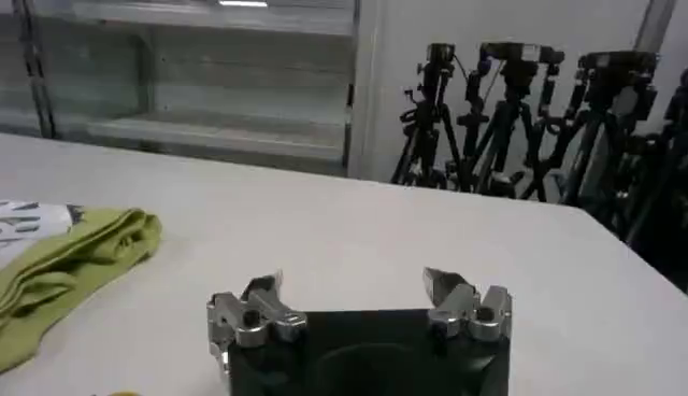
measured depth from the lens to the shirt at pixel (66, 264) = 0.32 m
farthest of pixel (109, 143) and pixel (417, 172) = pixel (109, 143)
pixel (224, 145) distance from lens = 1.16 m
